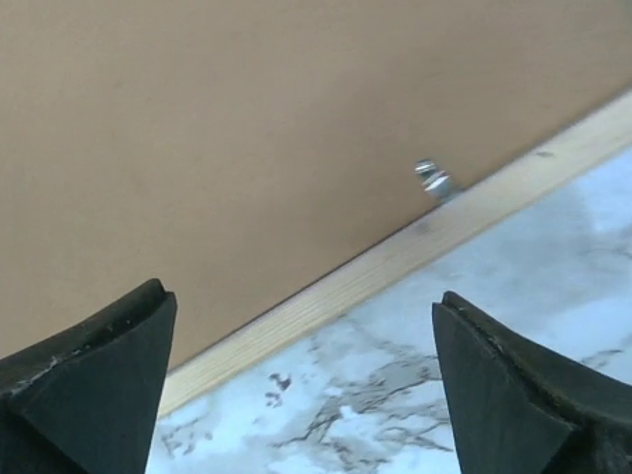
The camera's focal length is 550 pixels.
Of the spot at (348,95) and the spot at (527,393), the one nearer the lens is the spot at (527,393).
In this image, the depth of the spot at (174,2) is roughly 229 mm.
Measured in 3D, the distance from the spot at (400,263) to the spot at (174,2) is 145 mm.
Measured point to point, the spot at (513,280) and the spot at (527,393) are 141 mm apart.
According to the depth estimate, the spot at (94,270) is 274 mm from the camera.
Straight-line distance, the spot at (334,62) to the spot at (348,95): 14 mm.
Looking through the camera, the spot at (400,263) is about 227 mm away.
